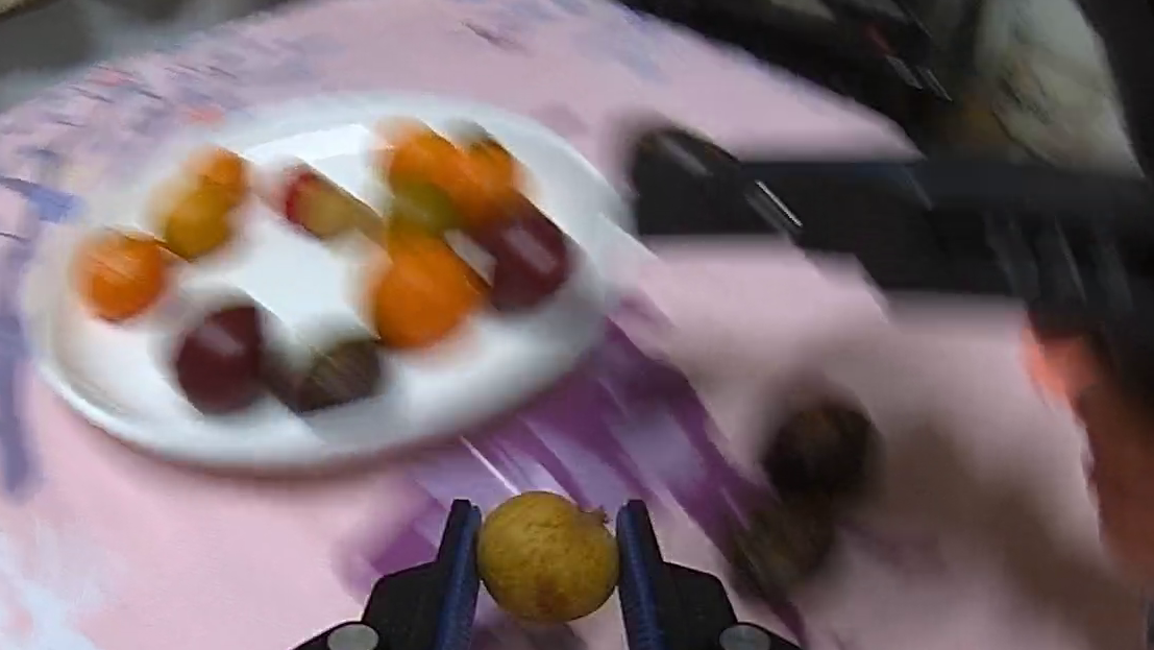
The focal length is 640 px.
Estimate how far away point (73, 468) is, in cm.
18.5
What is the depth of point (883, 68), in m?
0.860
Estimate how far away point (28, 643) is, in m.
0.140
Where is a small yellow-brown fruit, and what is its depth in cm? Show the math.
Location: (548, 559)
Edge pixels: (544, 492), (551, 625)
Size in pixels = √((551 - 544)² + (625 - 492)²) = 133 px
True size ≈ 2.5 cm
Distance from the camera = focal length · true size / size in pixels = 640 · 2.5 / 133 = 12.0 cm
